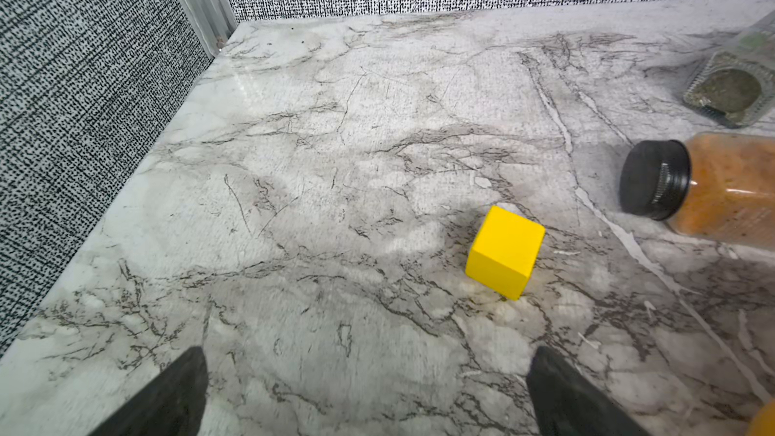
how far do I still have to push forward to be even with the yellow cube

It's 2.8 in.

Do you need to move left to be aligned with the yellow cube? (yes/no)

no

